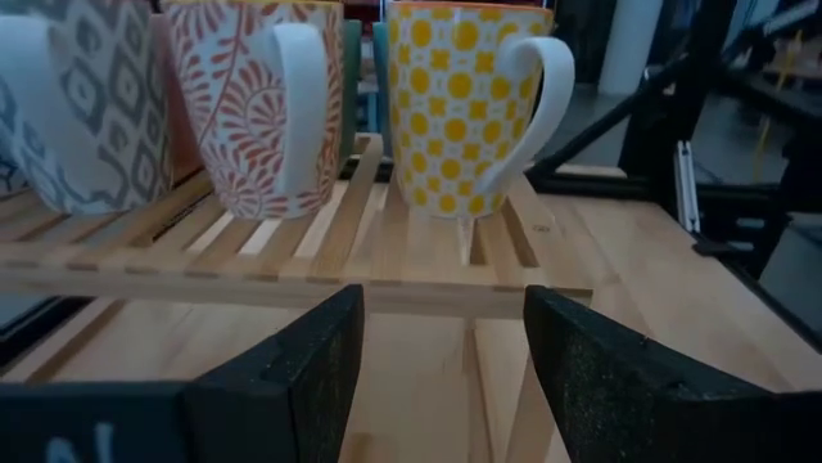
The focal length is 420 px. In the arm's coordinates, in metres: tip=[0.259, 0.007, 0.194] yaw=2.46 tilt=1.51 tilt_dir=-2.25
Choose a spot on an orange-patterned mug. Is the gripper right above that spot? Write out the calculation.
Orange-patterned mug: at (258, 49)
Spot straight below the gripper: (443, 404)
Gap right in the picture ≈ -0.079 m
Gap up in the picture ≈ 0.098 m
Picture right, in the arm's axes = (cos(yaw), sin(yaw)) = (cos(2.46), sin(2.46)) = (-0.777, 0.630)
Picture up, in the arm's axes = (-sin(yaw), cos(yaw)) = (-0.630, -0.777)
Move = gap right × picture right + gap up × picture up = -0.079 × (-0.777, 0.630) + 0.098 × (-0.630, -0.777) = (0.000, -0.126) m
Goal = tip + move = (0.259, 0.007) + (0.000, -0.126) = (0.259, -0.119) m
Length of the move = √(0.000² + (-0.126)²) = 0.126 m
Lined up (within 0.02 m)? 0.126 ≥ 0.02, so no
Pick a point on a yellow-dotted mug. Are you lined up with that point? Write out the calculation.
Yellow-dotted mug: at (469, 49)
Spot straight below the gripper: (443, 404)
Gap right in the picture ≈ 0.012 m
Gap up in the picture ≈ 0.105 m
Picture right, in the arm's axes = (cos(yaw), sin(yaw)) = (cos(2.46), sin(2.46)) = (-0.777, 0.630)
Picture up, in the arm's axes = (-sin(yaw), cos(yaw)) = (-0.630, -0.777)
Move = gap right × picture right + gap up × picture up = 0.012 × (-0.777, 0.630) + 0.105 × (-0.630, -0.777) = (-0.075, -0.074) m
Goal = tip + move = (0.259, 0.007) + (-0.075, -0.074) = (0.184, -0.067) m
Length of the move = √((-0.075)² + (-0.074)²) = 0.105 m
Lined up (within 0.02 m)? 0.105 ≥ 0.02, so no
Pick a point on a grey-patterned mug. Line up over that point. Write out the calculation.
Grey-patterned mug: at (84, 111)
Spot straight below the gripper: (443, 404)
Gap right in the picture ≈ -0.169 m
Gap up in the picture ≈ 0.108 m
Picture right, in the arm's axes = (cos(yaw), sin(yaw)) = (cos(2.46), sin(2.46)) = (-0.777, 0.630)
Picture up, in the arm's axes = (-sin(yaw), cos(yaw)) = (-0.630, -0.777)
Move = gap right × picture right + gap up × picture up = -0.169 × (-0.777, 0.630) + 0.108 × (-0.630, -0.777) = (0.063, -0.190) m
Goal = tip + move = (0.259, 0.007) + (0.063, -0.190) = (0.322, -0.183) m
Length of the move = √(0.063² + (-0.190)²) = 0.200 m
Already lined up (within 0.02 m)? 0.200 ≥ 0.02, so no
